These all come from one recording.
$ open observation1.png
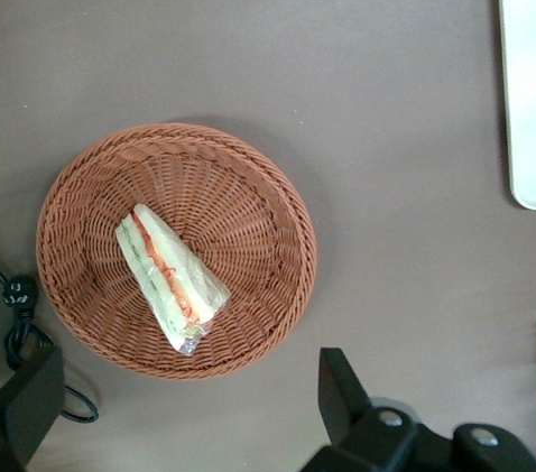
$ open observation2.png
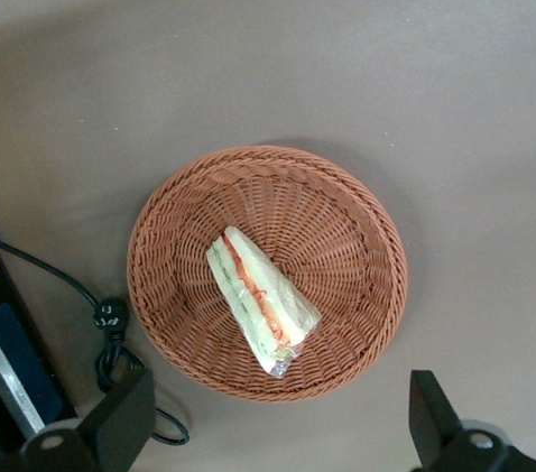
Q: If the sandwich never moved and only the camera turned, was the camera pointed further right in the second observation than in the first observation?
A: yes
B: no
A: B
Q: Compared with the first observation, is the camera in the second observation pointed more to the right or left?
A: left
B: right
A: A
